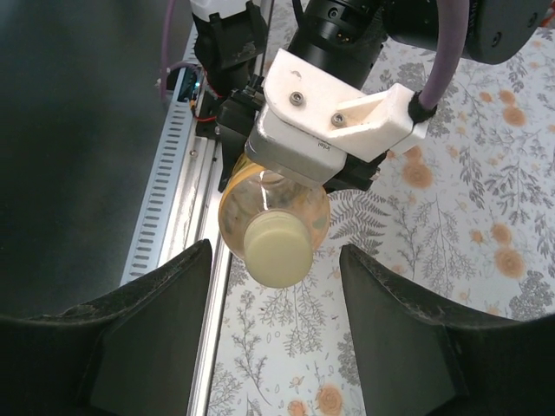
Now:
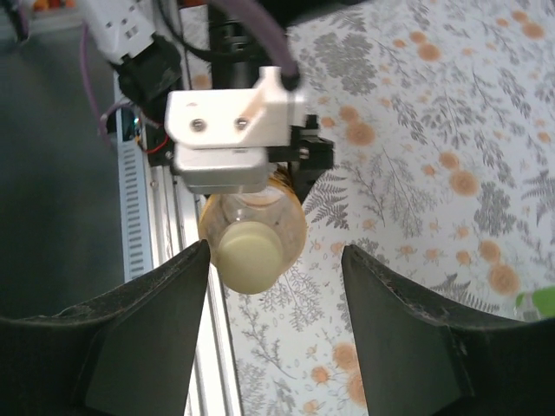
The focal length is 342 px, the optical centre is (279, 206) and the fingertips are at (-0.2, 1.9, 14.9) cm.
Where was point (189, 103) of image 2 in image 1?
[295, 71]
